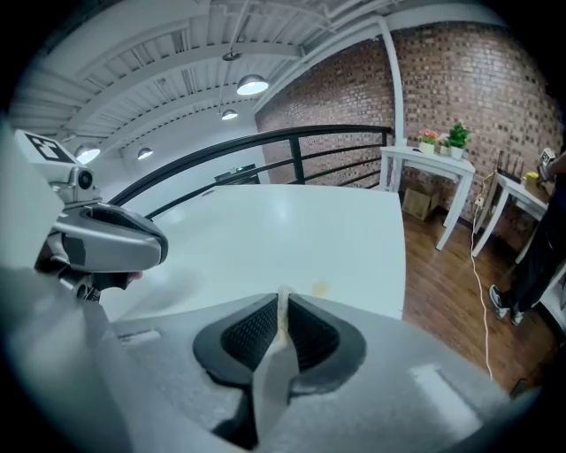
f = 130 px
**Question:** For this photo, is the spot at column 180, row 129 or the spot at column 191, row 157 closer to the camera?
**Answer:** spot at column 191, row 157

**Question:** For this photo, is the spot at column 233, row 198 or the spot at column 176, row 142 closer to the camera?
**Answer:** spot at column 233, row 198

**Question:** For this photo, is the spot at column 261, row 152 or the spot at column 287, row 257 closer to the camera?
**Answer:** spot at column 287, row 257

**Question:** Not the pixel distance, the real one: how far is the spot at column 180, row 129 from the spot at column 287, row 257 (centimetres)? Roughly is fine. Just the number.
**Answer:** 620

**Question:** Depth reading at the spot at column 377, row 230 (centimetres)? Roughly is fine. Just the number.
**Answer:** 17

